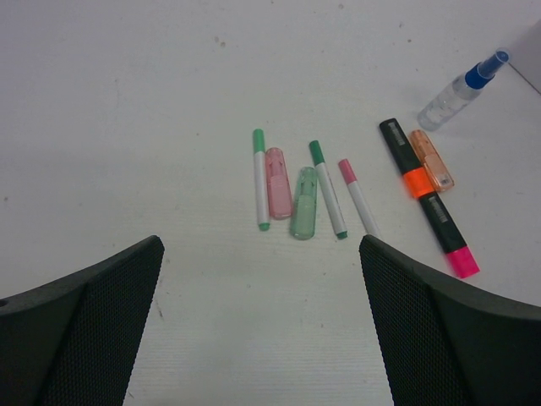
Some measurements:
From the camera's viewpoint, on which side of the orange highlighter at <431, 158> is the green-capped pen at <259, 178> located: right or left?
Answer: left
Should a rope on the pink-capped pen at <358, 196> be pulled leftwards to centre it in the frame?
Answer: yes
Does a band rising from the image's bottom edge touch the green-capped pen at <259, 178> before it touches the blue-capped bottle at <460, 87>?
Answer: yes
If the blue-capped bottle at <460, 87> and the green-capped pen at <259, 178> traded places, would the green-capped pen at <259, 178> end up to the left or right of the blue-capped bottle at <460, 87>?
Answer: right
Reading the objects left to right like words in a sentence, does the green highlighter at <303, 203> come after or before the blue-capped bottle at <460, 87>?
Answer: before
